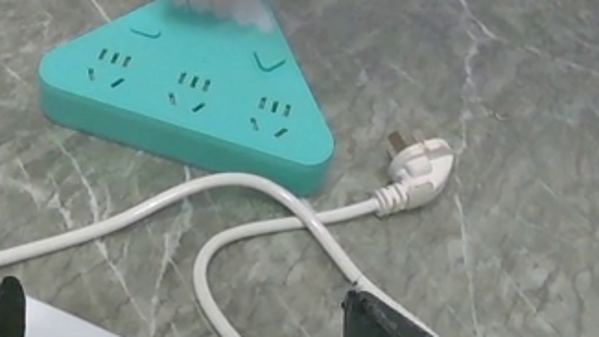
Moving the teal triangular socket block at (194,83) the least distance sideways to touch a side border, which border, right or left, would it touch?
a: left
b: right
a
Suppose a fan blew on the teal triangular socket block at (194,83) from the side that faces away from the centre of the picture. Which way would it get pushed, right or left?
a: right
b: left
a
